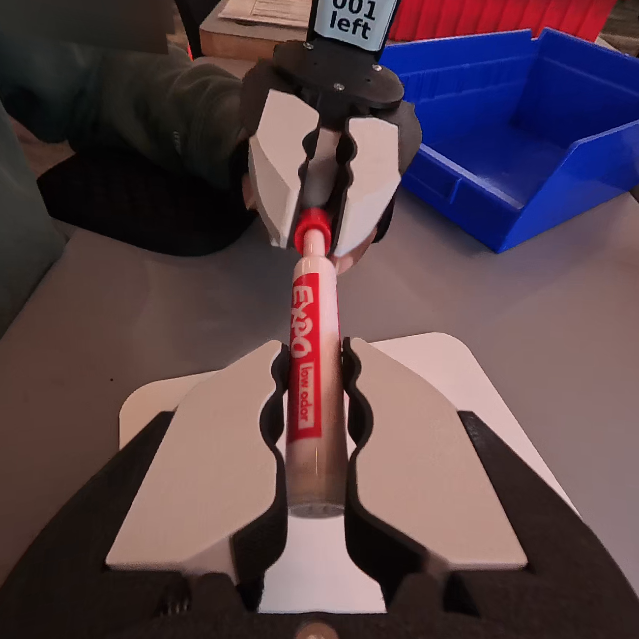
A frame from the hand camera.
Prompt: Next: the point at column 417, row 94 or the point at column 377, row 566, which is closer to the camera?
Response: The point at column 377, row 566.

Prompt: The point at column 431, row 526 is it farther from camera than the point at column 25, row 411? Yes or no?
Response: No.

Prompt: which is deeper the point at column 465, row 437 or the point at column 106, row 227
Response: The point at column 106, row 227.

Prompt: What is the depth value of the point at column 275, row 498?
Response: 2.7 inches.

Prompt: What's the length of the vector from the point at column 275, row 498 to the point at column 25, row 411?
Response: 8.5 inches.

